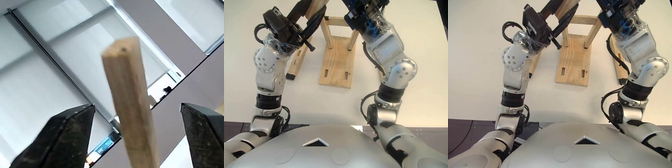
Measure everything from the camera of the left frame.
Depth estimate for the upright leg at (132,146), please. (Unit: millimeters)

71

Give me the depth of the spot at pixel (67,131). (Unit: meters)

0.069

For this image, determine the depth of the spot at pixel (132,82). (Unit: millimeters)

69

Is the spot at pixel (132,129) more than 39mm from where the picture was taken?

yes

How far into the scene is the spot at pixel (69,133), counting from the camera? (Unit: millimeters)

70

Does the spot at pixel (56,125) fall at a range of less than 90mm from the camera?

yes

